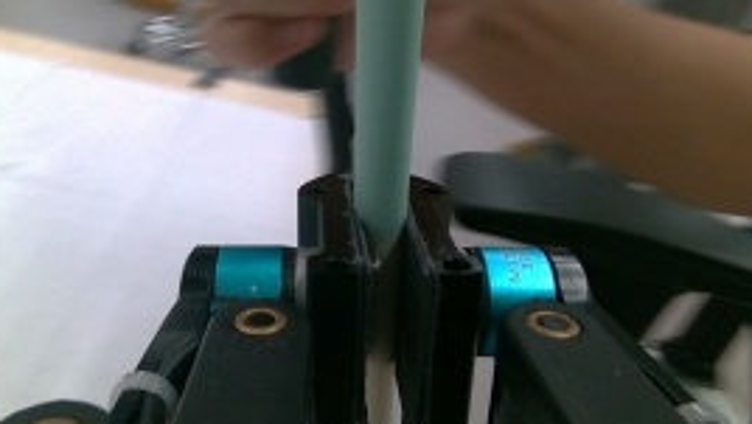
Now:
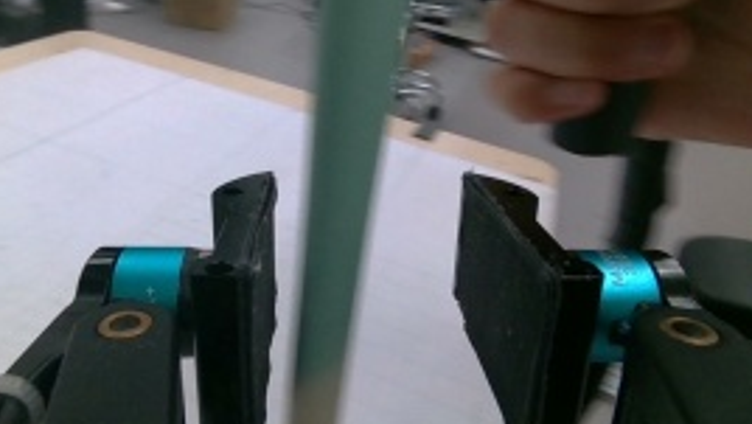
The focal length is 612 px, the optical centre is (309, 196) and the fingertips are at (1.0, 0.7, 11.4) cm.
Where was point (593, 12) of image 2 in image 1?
out of view
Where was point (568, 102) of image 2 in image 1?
[294, 40]
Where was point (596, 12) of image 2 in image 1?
out of view
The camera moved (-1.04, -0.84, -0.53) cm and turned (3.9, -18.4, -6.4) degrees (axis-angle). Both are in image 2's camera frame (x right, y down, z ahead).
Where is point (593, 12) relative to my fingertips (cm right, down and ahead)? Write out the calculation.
In image 1: out of view, so can't triangulate
Estimated depth ≈ 14.4 cm
Right of the camera = (x − centre x) × depth / focal length = (593 − 309) × 14.4 / 612 = 6.7 cm
Down from the camera = (y − centre y) × depth / focal length = (12 − 196) × 14.4 / 612 = -4.3 cm
Offset = (right, down, depth) − fingertips = (6.7, -4.3, 14.4) − (1.0, 0.7, 11.4) = (5.7, -5.0, 3.0) cm
Between the fingers? no
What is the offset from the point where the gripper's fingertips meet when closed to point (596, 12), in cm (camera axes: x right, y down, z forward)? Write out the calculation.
In image 1: out of view, so can't triangulate
Estimated depth ≈ 14.3 cm
Right of the camera = (x − centre x) × depth / focal length = (596 − 309) × 14.3 / 612 = 6.7 cm
Down from the camera = (y − centre y) × depth / focal length = (12 − 196) × 14.3 / 612 = -4.3 cm
Offset = (right, down, depth) − fingertips = (6.7, -4.3, 14.3) − (1.0, 0.7, 11.4) = (5.7, -5.0, 2.9) cm
Between the fingers? no
